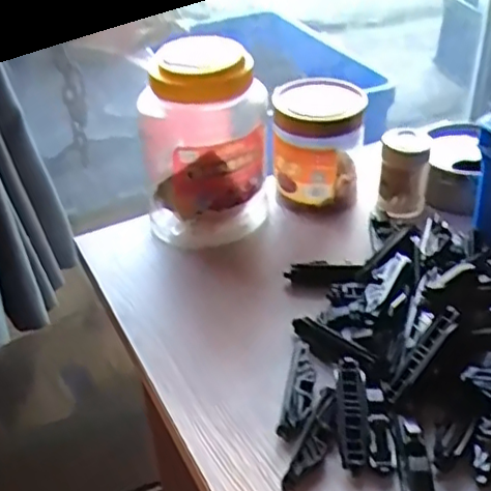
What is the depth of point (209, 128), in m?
0.544
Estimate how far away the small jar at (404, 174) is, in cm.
62.5
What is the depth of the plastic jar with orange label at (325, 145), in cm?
63.8
